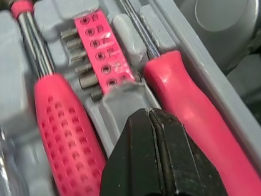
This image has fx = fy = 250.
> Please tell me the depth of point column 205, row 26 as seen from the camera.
26.7 cm
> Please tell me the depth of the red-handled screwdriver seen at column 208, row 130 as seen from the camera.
9.6 cm
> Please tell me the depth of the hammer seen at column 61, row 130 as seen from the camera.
9.8 cm
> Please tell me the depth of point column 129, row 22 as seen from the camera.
11.7 cm
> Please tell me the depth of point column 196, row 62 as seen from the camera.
11.2 cm
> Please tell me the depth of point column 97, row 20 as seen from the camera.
11.5 cm
